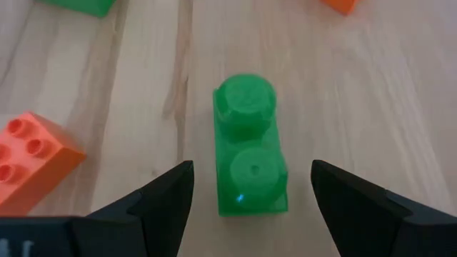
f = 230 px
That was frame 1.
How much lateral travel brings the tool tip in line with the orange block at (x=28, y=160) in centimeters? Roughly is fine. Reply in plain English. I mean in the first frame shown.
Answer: Lining my fingers up with the orange block at (x=28, y=160) takes a sideways move of 11 cm left.
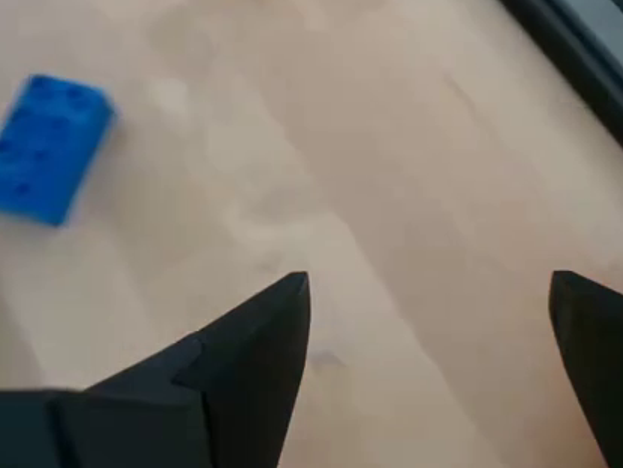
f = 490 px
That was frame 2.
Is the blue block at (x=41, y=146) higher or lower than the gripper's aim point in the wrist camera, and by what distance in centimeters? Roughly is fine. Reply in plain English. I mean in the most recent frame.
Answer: Aligning the fingers with the blue block at (x=41, y=146), as seen in the wrist camera, takes a vertical move of 1 cm up.
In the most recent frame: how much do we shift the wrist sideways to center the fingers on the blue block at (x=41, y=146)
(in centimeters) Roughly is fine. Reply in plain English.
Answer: The side offset from the fingertips to the blue block at (x=41, y=146) works out to 15 cm left.
